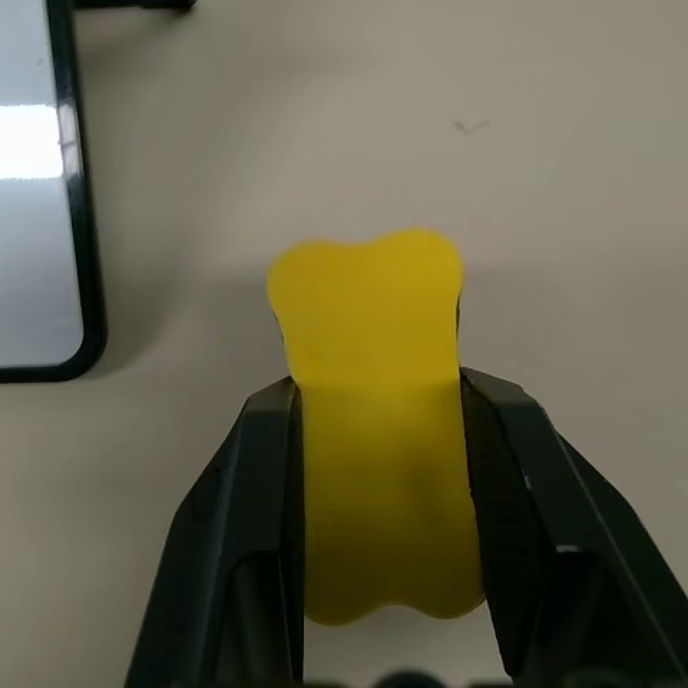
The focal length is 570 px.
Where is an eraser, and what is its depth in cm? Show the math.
Location: (373, 416)
Opposite edges: (362, 243), (385, 605)
Apparent span = sqrt((385 - 362)^2 + (605 - 243)^2) = 363 px
Actual span: about 5.8 cm
Depth = focal length * actual span / apparent span = 570 * 5.8 / 363 = 9.1 cm
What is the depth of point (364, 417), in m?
0.089
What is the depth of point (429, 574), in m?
0.084
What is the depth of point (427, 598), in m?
0.083
